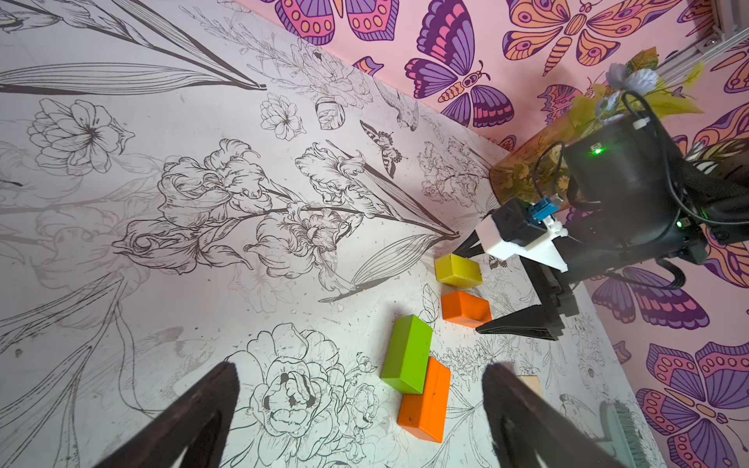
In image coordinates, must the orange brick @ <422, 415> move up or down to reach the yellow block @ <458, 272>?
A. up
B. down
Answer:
A
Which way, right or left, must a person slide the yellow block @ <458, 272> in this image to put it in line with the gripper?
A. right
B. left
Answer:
B
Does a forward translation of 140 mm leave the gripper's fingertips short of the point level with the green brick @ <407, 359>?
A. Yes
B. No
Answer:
B
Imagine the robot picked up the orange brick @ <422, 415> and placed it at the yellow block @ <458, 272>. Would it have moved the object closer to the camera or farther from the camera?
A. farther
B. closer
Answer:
A
